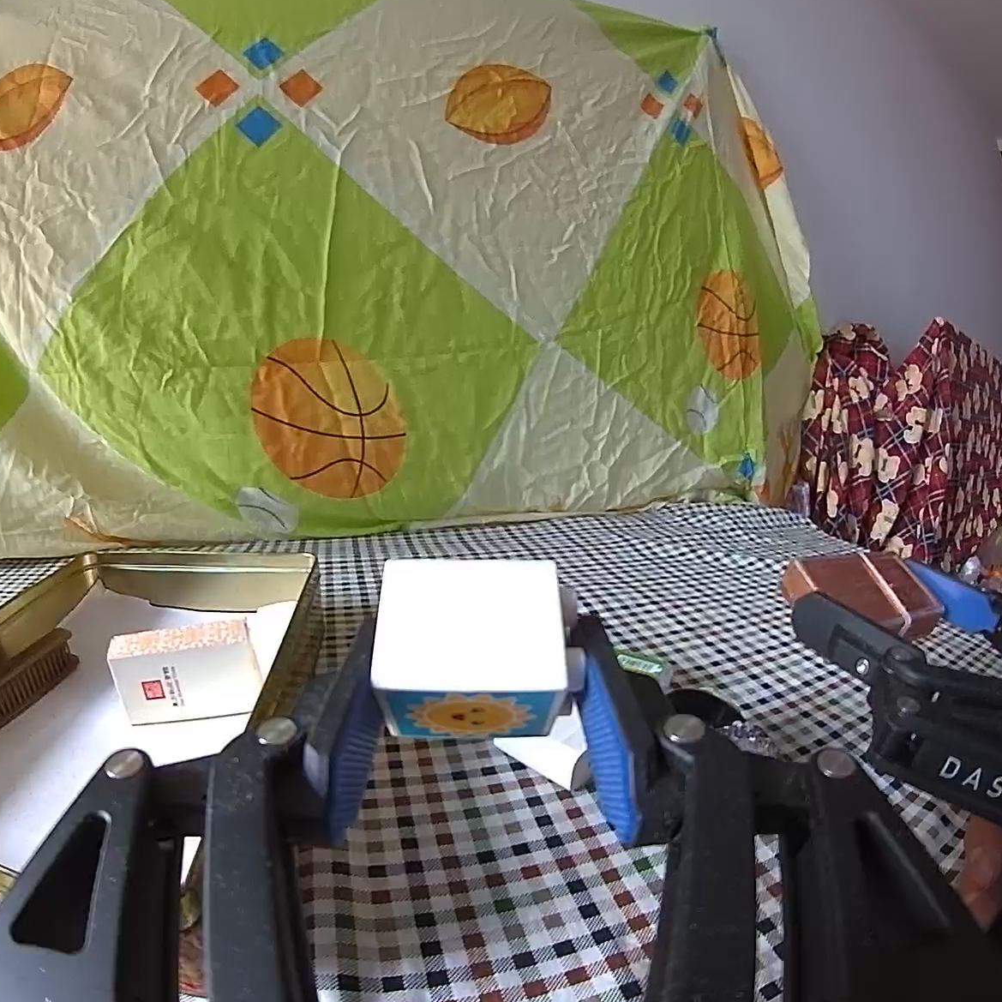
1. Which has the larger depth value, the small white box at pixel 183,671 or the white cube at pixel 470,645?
The small white box.
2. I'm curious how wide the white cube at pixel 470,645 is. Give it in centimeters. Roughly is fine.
About 4 centimeters.
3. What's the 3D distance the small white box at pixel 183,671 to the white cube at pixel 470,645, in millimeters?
About 194 millimeters.
